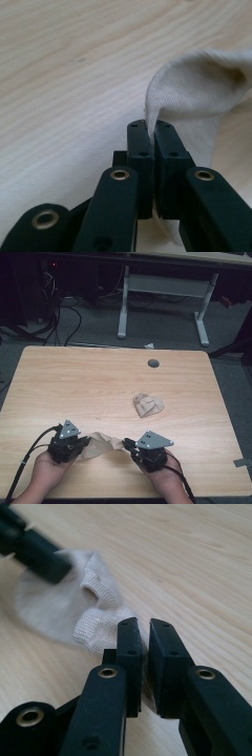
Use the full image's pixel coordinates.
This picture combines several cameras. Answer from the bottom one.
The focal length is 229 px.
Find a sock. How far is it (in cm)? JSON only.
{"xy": [76, 609], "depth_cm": 17.6}
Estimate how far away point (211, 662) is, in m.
0.180
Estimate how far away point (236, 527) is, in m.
0.331
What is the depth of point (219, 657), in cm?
18.3
